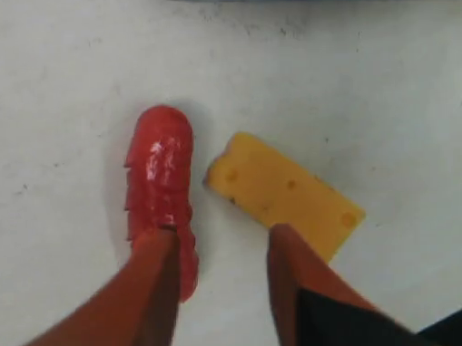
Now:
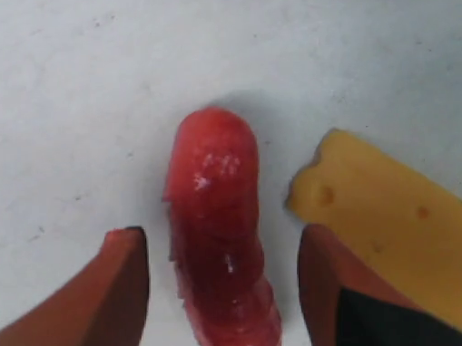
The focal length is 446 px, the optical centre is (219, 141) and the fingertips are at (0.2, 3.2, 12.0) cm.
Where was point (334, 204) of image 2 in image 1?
[237, 181]
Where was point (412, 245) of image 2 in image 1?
[285, 204]
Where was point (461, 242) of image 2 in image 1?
[314, 201]
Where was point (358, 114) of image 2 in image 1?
[255, 123]
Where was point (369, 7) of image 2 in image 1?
[264, 56]
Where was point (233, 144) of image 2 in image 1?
[179, 130]
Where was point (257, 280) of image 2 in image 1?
[186, 226]
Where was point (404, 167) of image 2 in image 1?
[281, 156]
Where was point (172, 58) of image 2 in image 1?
[136, 72]
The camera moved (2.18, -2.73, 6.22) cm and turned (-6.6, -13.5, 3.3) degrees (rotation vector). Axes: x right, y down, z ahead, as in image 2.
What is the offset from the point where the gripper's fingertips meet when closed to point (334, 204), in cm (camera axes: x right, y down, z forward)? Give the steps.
Match in image 1: (237, 181)
Lens distortion: small
With the camera's turn undone = (237, 181) rotated by (6.6, 13.5, -3.3) degrees = (346, 126)
Disparity in y = 126 - 204 = -78 px
Pixels from centre = 126 - 141 = -15 px
Depth = (focal length * move down - pixels from centre * move ahead) / disparity = (446 * (-2.73) - (-15) * 6.22) / (-78) = (-1217.58 - (-93.3)) / (-78) = -1124.28 / (-78) = 14.4 cm
Right of the camera = (x - centre x) * depth / focal length = (334 - 219) * 14.4 / 446 = 3.7 cm
Down from the camera = (y - centre y) * depth / focal length = (204 - 141) * 14.4 / 446 = 2.0 cm
Offset = (right, down, depth) - fingertips = (3.7, 2.0, 14.4) - (0.2, 3.2, 12.0) = (3.5, -1.2, 2.4) cm
Between the fingers? no
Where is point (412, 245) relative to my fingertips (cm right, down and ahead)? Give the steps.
Match in image 1: (285, 204)
Lens distortion: small
With the camera's turn undone = (285, 204) rotated by (6.6, 13.5, -3.3) degrees = (400, 147)
Disparity in y = 147 - 245 = -98 px
Pixels from centre = 147 - 141 = 6 px
Depth = (focal length * move down - pixels from centre * move ahead) / disparity = (446 * (-2.73) - 6 * 6.22) / (-98) = (-1217.58 - 37.32) / (-98) = -1254.9 / (-98) = 12.8 cm
Right of the camera = (x - centre x) * depth / focal length = (412 - 219) * 12.8 / 446 = 5.5 cm
Down from the camera = (y - centre y) * depth / focal length = (245 - 141) * 12.8 / 446 = 3.0 cm
Offset = (right, down, depth) - fingertips = (5.5, 3.0, 12.8) - (0.2, 3.2, 12.0) = (5.3, -0.2, 0.8) cm
Between the fingers? no
